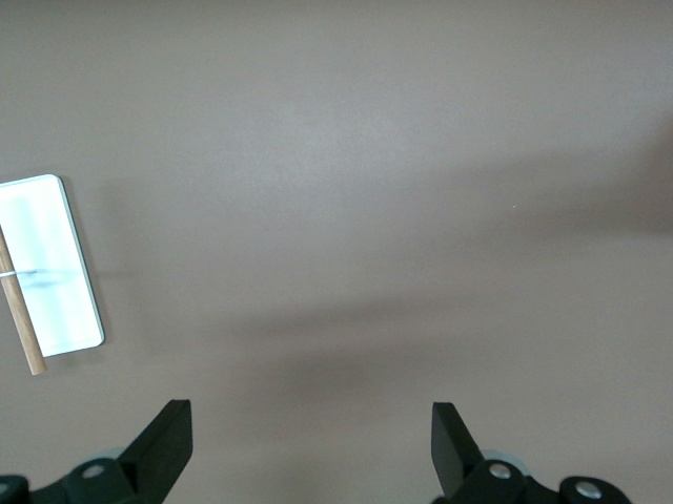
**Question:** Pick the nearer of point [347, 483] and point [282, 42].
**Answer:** Point [282, 42]

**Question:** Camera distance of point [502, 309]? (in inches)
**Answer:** 22.5 in

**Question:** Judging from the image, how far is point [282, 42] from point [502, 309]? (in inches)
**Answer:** 18.2 in

